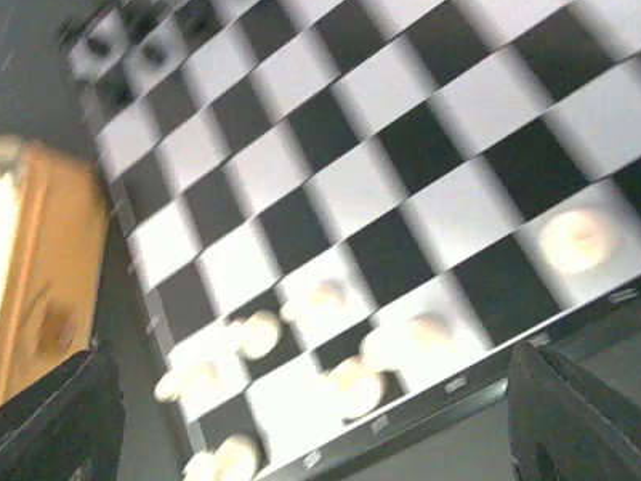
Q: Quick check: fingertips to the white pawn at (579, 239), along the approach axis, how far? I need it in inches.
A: 4.2 in
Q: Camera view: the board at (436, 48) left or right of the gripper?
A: Right
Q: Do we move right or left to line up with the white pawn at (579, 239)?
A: Right
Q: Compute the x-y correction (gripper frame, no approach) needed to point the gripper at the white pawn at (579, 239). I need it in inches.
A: 3.6 in to the right, 1.7 in down
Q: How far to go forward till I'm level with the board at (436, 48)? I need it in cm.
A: 18.1 cm
